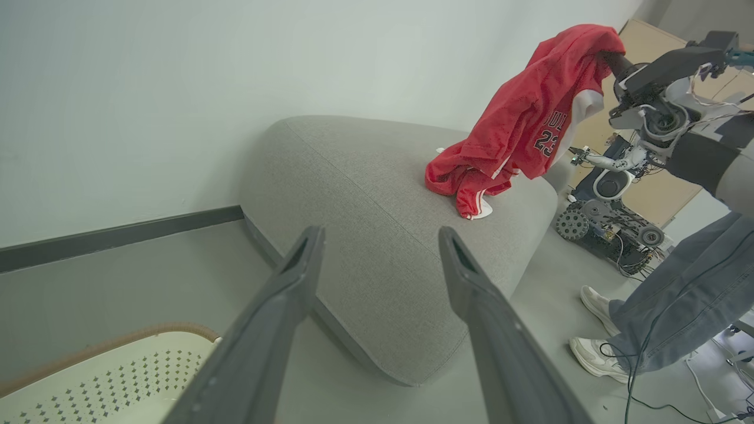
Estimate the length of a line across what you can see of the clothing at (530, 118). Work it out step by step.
Actual size: about 13.0 cm
Endpoints: (499, 89), (565, 150)
Apparent size = sqrt((565 - 499)^2 + (150 - 89)^2) = 90 px
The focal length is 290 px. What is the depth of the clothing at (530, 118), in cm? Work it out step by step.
Distance = focal length * actual size / apparent size = 290 * 13.0 / 90 = 41.9 cm
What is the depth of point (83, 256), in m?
0.500
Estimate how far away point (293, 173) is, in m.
0.510
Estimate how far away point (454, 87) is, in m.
1.029
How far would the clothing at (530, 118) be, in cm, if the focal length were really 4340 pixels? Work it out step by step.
Distance = focal length * actual size / apparent size = 4340 * 13.0 / 90 = 626.9 cm
